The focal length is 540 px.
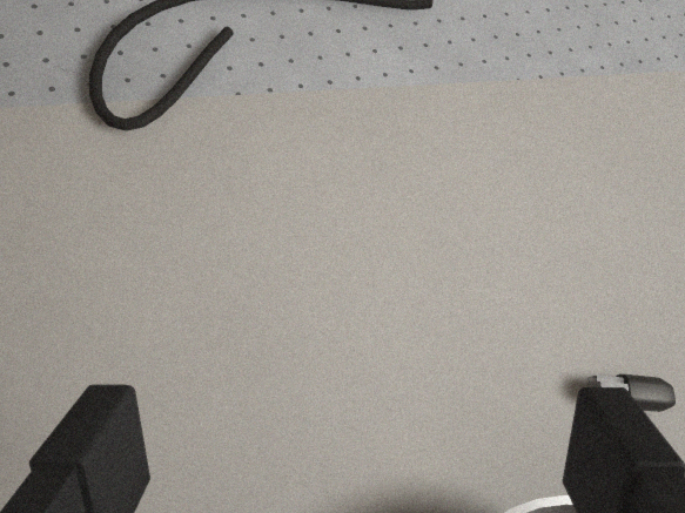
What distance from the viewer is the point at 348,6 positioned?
317 mm

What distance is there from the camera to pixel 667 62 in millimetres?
364

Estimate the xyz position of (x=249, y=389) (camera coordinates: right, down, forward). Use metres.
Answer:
(-0.038, 0.055, 0.223)

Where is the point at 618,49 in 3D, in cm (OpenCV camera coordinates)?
(18.5, -13.9, 35.8)

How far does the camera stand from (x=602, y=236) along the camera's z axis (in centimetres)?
29.5

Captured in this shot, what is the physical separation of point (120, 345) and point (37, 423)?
3.9cm

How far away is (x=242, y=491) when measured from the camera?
208 millimetres

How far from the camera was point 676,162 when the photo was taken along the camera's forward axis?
330mm

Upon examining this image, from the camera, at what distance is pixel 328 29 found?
0.306 m

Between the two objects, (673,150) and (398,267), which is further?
(673,150)

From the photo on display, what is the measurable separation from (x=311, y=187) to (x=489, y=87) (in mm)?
133

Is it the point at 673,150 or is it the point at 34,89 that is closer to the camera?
the point at 34,89

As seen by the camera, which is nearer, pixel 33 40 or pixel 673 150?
pixel 33 40

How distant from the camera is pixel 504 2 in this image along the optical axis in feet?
1.146

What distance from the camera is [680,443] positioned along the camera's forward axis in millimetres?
258

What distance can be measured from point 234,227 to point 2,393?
11.0cm

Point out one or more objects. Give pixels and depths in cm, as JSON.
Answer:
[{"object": "plug", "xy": [642, 390], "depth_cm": 25.1}]

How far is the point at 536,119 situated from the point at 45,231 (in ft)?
0.871
